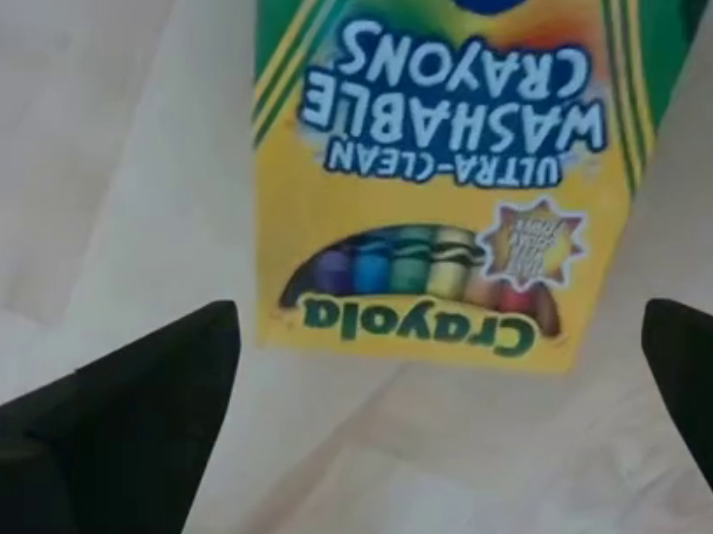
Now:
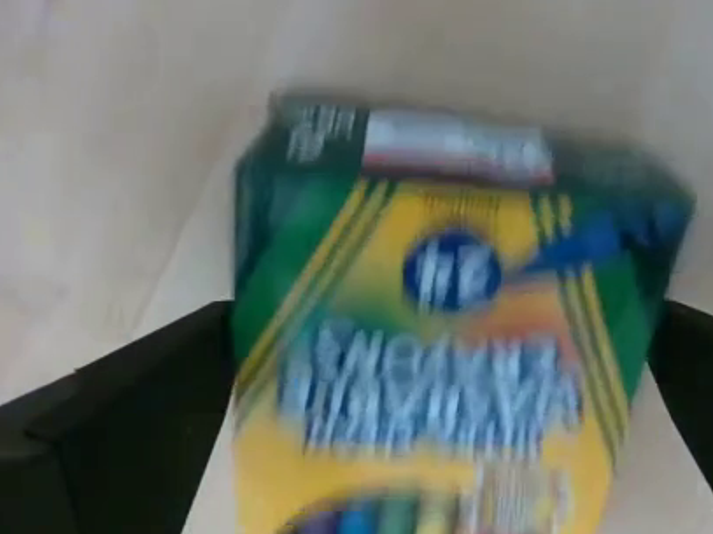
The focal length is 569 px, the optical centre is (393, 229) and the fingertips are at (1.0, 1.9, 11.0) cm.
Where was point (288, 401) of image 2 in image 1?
[308, 121]
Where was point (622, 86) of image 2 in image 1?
out of view
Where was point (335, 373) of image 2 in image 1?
[358, 90]
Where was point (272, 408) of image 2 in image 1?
[292, 129]
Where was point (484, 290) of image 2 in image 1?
out of view
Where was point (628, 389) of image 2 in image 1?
[656, 118]
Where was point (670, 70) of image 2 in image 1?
out of view
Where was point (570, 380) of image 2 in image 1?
[598, 105]
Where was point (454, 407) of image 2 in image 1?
[477, 135]
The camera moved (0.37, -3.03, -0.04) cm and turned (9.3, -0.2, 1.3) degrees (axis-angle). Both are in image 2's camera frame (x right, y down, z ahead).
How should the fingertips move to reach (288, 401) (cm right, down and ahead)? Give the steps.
Match in image 1: (308, 121)
Lens distortion: small
Corrected for the turn = (308, 121) rotated by (-9.3, 0.2, -1.3) degrees = (310, 217)
Shift in y = 217 - 401 = -184 px
Pixels from centre = 217 - 229 = -12 px
Depth = (focal length × move down - pixels from centre × move ahead) / shift = (569 × (-3.03) - (-12) × (-0.04)) / (-184) = (-1724.07 - 0.48) / (-184) = -1724.55 / (-184) = 9.4 cm
Right of the camera = (x - centre x) × depth / focal length = (288 - 393) × 9.4 / 569 = -1.7 cm
Down from the camera = (y - centre y) × depth / focal length = (401 - 229) × 9.4 / 569 = 2.8 cm
From the fingertips = (right, down, depth) - fingertips = (-1.7, 2.8, 9.4) - (1.0, 1.9, 11.0) = (-2.7, 0.9, -1.6) cm
If I closed now, would that point be between the fingertips? maybe
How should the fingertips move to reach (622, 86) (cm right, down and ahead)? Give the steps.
Match in image 1: out of view, so can't triangulate
Estimated depth ≈ 10.2 cm
Right of the camera = (x - centre x) × depth / focal length = (622 - 393) × 10.2 / 569 = 4.1 cm
Down from the camera = (y - centre y) × depth / focal length = (86 - 229) × 10.2 / 569 = -2.6 cm
From the fingertips = (right, down, depth) - fingertips = (4.1, -2.6, 10.2) - (1.0, 1.9, 11.0) = (3.1, -4.5, -0.8) cm
If I closed now, would that point be between the fingertips? no
